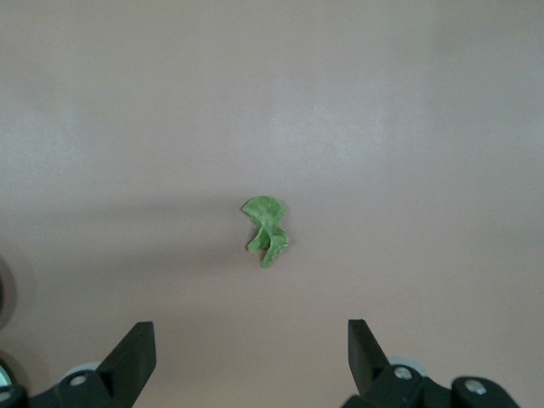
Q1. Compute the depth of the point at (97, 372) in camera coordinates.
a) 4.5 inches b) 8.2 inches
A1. a)

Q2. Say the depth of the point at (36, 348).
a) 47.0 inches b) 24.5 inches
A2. b)

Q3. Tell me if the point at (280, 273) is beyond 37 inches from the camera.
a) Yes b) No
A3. b)

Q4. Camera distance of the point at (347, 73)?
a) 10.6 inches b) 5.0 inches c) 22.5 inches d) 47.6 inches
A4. c)

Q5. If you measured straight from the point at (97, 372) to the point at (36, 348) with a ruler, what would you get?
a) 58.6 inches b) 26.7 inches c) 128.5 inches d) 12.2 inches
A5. b)

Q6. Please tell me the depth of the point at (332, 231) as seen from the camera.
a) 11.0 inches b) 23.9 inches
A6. b)

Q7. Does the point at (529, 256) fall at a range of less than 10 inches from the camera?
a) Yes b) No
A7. b)

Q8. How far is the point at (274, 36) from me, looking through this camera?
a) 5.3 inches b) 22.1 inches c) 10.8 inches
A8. b)

